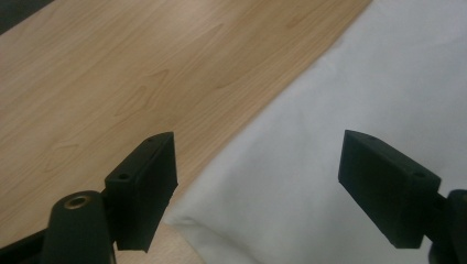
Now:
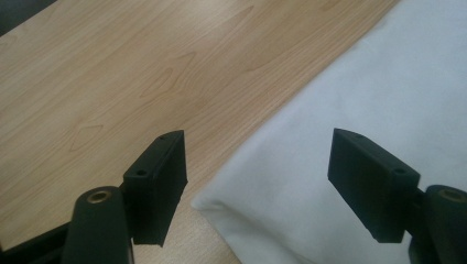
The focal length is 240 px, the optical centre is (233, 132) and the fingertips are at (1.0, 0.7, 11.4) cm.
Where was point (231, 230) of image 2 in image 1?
[203, 243]
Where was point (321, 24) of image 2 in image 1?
[285, 42]
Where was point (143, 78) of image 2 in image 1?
[118, 97]
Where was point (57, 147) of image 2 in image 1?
[32, 168]
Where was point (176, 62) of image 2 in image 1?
[150, 80]
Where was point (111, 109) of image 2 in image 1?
[86, 128]
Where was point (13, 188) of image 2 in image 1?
out of view
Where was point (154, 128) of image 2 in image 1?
[129, 145]
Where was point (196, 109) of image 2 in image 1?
[169, 126]
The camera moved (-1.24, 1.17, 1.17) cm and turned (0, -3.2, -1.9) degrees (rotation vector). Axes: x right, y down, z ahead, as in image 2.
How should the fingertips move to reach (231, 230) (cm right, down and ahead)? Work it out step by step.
Same point in image 1: (203, 243)
Lens distortion: small
Corrected for the turn = (203, 243) rotated by (0, 3.2, 1.9) degrees = (213, 242)
Parallax in x = 213 - 231 = -18 px
Pixels from centre = 213 - 233 = -20 px
Depth = (focal length * move right - pixels from centre * move ahead) / parallax = (240 * (-1.24) - (-20) * 1.17) / (-18) = (-297.6 - (-23.4)) / (-18) = -274.2 / (-18) = 15.2 cm
Right of the camera = (x - centre x) * depth / focal length = (231 - 233) * 15.2 / 240 = -0.1 cm
Down from the camera = (y - centre y) * depth / focal length = (230 - 132) * 15.2 / 240 = 6.2 cm
From the fingertips = (right, down, depth) - fingertips = (-0.1, 6.2, 15.2) - (1.0, 0.7, 11.4) = (-1.1, 5.5, 3.8) cm
If I closed now, would that point be between the fingertips? no
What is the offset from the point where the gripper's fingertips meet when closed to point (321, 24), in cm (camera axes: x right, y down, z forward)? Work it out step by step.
Same point in image 1: (285, 42)
Lens distortion: small
Corrected for the turn = (285, 42) rotated by (0, 3.2, 1.9) degrees = (302, 43)
Parallax in x = 302 - 321 = -19 px
Pixels from centre = 302 - 233 = 69 px
Depth = (focal length * move right - pixels from centre * move ahead) / parallax = (240 * (-1.24) - 69 * 1.17) / (-19) = (-297.6 - 80.73) / (-19) = -378.33 / (-19) = 19.9 cm
Right of the camera = (x - centre x) * depth / focal length = (321 - 233) * 19.9 / 240 = 7.3 cm
Down from the camera = (y - centre y) * depth / focal length = (24 - 132) * 19.9 / 240 = -9.0 cm
From the fingertips = (right, down, depth) - fingertips = (7.3, -9.0, 19.9) - (1.0, 0.7, 11.4) = (6.3, -9.7, 8.5) cm
If I closed now, would that point be between the fingertips? no
